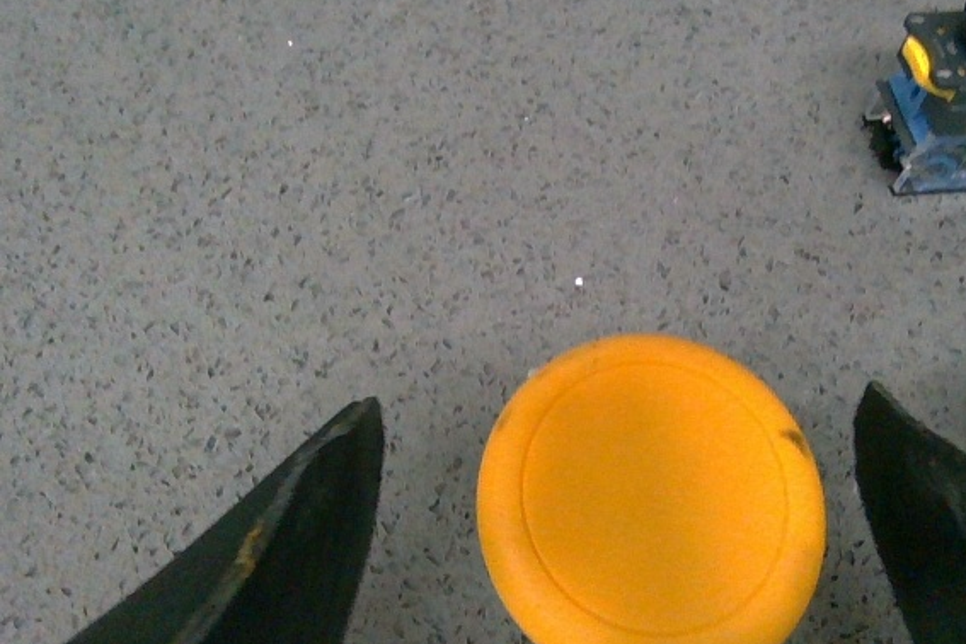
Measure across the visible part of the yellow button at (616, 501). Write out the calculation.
Physical size ≈ 3.9 cm
Edge pixels: (476, 501), (825, 501)
Size in pixels = 825 − 476 = 349 px
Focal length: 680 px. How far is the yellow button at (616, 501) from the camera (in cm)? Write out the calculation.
Depth = focal length × physical size ÷ size in pixels = 680 × 3.9 ÷ 349 = 7.6 cm
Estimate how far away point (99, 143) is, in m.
0.198
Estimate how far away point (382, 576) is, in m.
0.136
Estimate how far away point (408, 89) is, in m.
0.206
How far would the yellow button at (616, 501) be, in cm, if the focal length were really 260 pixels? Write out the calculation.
Depth = focal length × physical size ÷ size in pixels = 260 × 3.9 ÷ 349 = 2.9 cm
